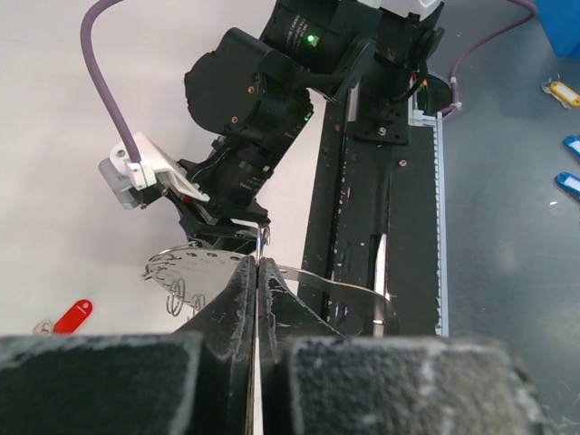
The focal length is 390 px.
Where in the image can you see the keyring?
[176, 297]

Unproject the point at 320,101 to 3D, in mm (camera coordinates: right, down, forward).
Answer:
(43, -170, 577)

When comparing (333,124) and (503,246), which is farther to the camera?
(333,124)

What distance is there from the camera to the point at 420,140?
1.765 ft

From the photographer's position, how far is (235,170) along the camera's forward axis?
320 millimetres

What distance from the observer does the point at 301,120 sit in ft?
1.07

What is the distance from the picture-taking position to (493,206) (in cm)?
49.7

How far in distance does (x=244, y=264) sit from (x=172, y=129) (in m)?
0.46

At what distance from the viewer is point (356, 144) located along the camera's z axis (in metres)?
0.53

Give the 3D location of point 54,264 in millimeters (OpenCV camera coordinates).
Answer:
(-278, 55, 439)

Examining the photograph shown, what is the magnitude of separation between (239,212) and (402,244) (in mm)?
220

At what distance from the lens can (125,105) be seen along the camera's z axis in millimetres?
558

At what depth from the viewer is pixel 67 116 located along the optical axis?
54.4 cm

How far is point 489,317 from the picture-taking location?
0.43m

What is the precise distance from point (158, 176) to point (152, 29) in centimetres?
47.5

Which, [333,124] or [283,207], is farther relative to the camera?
[333,124]

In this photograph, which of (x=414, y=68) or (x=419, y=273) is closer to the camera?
(x=419, y=273)

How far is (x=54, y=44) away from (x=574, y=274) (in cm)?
80.4
